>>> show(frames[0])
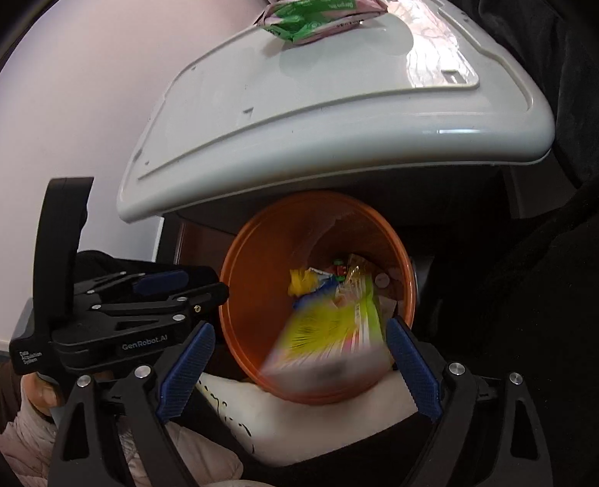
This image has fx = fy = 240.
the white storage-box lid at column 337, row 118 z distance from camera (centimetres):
18.1
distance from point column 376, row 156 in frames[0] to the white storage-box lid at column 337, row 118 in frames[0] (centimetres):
5.5
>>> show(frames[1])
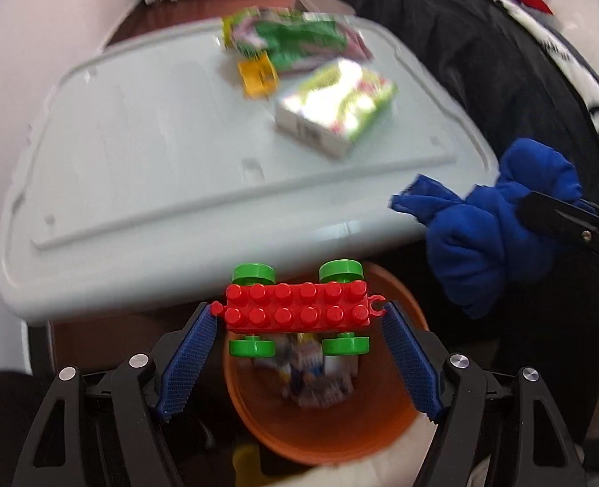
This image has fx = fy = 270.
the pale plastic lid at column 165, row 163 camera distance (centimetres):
23.6
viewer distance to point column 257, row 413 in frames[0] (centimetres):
20.8
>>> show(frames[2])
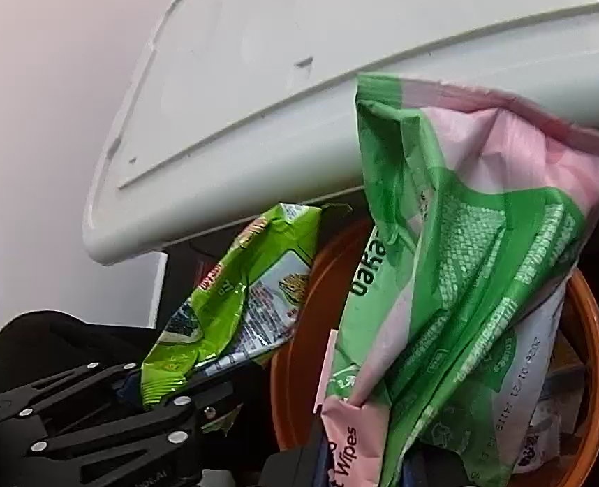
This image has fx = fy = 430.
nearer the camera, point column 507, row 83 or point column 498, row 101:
point column 498, row 101
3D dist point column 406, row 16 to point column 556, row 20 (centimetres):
9.8
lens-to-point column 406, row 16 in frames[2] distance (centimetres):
24.5
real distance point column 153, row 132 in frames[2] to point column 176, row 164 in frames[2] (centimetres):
9.2
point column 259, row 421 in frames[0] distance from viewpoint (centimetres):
19.8
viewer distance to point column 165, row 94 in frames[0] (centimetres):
42.4
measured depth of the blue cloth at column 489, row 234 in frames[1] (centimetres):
11.0
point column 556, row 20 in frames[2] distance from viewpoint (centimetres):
17.4
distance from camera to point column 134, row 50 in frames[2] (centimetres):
79.3
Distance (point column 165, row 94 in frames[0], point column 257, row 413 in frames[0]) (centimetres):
65.7
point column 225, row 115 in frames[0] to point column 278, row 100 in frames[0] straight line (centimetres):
8.1
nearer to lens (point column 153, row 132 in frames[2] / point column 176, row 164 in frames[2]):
point column 176, row 164 in frames[2]
